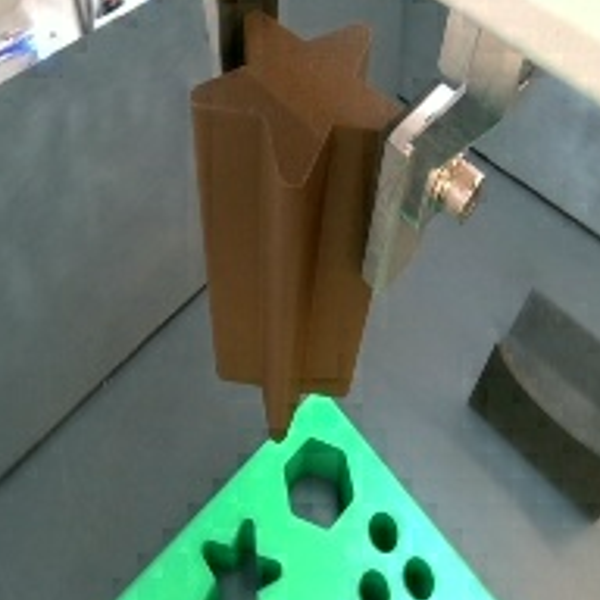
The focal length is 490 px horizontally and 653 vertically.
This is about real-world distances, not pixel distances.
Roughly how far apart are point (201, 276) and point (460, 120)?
414mm

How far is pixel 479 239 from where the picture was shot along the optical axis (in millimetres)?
552

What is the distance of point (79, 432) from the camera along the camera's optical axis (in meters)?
0.423

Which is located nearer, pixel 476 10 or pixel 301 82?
pixel 476 10

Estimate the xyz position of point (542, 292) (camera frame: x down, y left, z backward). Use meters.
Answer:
(-0.007, -0.253, -0.521)

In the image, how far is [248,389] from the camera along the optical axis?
0.450 metres

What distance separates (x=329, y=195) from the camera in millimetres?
133

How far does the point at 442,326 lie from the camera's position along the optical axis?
494 mm

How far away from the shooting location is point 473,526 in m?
0.403

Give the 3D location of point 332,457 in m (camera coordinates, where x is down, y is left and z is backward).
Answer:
(0.092, -0.025, -0.387)

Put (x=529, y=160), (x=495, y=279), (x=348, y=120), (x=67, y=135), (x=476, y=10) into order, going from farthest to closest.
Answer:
1. (x=529, y=160)
2. (x=495, y=279)
3. (x=67, y=135)
4. (x=348, y=120)
5. (x=476, y=10)

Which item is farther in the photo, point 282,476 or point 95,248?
point 95,248

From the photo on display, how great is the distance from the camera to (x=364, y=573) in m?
0.336

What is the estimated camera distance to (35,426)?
16.04 inches

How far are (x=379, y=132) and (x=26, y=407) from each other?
0.383 meters

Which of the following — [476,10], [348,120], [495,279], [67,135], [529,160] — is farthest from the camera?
[529,160]

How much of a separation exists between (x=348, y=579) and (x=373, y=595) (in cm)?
3.0

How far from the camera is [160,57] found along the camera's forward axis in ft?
1.326

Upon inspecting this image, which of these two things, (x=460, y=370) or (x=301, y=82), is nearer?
(x=301, y=82)

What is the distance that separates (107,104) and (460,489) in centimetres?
37.4

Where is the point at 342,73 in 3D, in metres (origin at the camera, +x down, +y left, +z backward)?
(-0.046, -0.011, -0.132)

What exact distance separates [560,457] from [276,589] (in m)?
0.243

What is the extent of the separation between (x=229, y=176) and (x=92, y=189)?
1.006 ft
